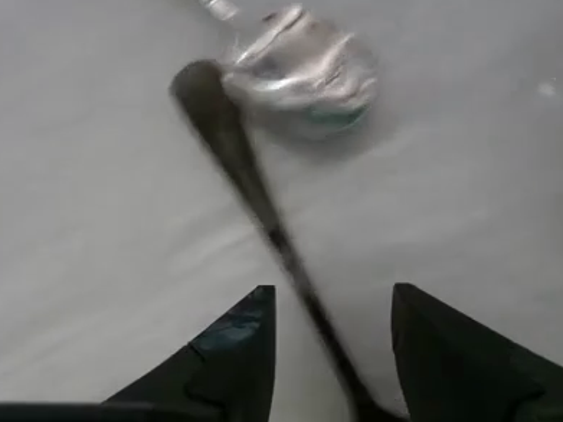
Is the spot at pixel (190, 147) less than 8 cm away from where the picture was taken? Format: JSON
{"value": false}

From where this photo was taken, how far away is the spot at pixel (520, 186) (centimetres)? Format: JSON
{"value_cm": 13.3}

In three-dimensional space, how far apart are the spot at pixel (388, 336) and the spot at pixel (527, 10) (centimetres)? Format: JSON
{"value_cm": 10.6}

Estimate how far from the lens the spot at pixel (285, 33) is. Give it in centimetres. Format: JSON
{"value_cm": 13.8}

Estimate how far from the lens the spot at pixel (418, 235) is. Give it in centimetres. Format: JSON
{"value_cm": 13.5}

What's the range from the camera to the spot at pixel (388, 336) (centimetres)? Format: JSON
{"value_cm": 13.1}

How far does the camera sit from the spot at pixel (527, 10) (centimetres)? Format: JSON
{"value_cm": 14.1}

